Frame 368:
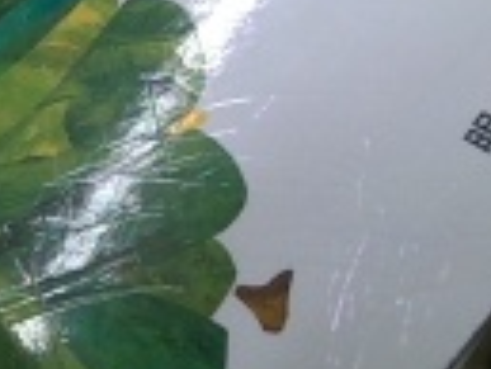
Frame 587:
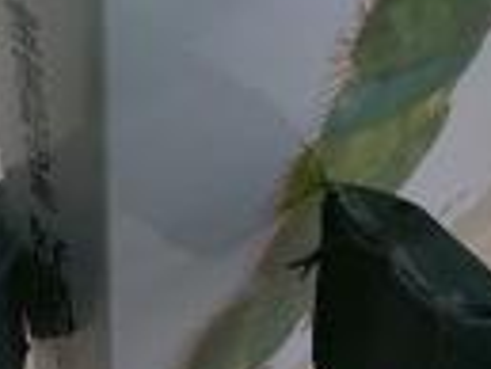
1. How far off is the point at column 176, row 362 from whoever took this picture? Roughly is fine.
Around 99 mm
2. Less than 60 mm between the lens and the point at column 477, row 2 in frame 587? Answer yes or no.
No
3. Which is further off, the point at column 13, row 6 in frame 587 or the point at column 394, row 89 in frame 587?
The point at column 394, row 89 in frame 587
